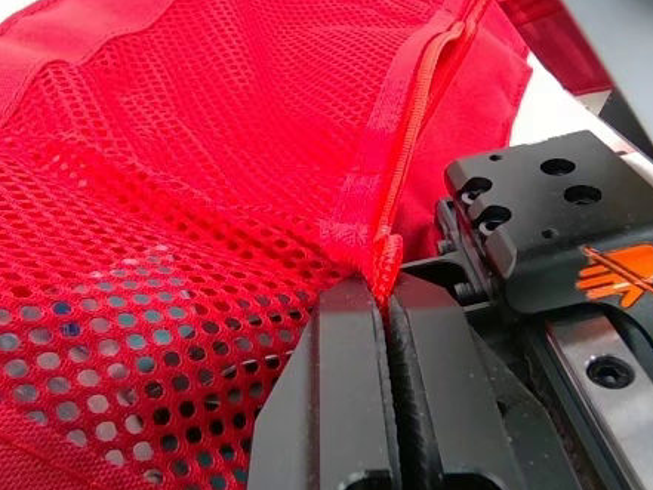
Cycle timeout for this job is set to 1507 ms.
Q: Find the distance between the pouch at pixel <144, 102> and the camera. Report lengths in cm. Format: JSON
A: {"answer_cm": 14.3}
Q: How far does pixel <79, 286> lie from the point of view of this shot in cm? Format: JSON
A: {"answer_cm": 10.2}
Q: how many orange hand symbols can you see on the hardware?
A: There is one orange hand symbol in view.
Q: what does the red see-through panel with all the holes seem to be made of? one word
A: Mesh
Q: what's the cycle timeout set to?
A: The cycle timeout is set to 1507 ms.
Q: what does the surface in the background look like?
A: It looks like a plain white surface, only partly in view.
